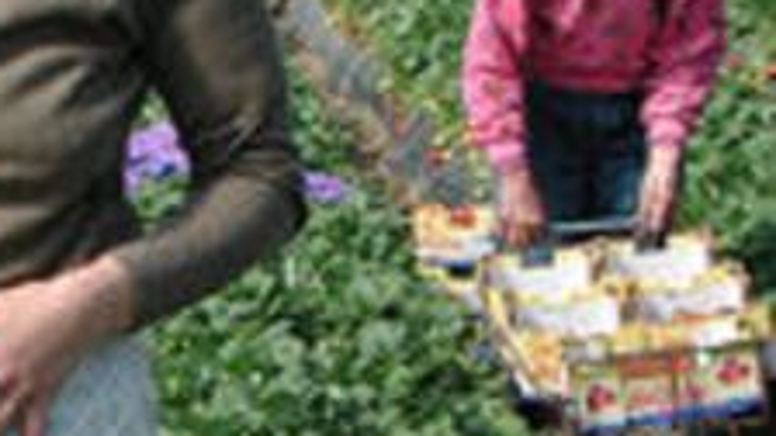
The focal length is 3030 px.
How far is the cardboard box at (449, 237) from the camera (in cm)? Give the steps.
Edges: (412, 237), (497, 237)
Physical size ≈ 19.8 cm
Size in the image = 497 - 412 = 85 px
Distance = focal length × physical size / size in the image = 3030 × 19.8 / 85 = 705.8 cm
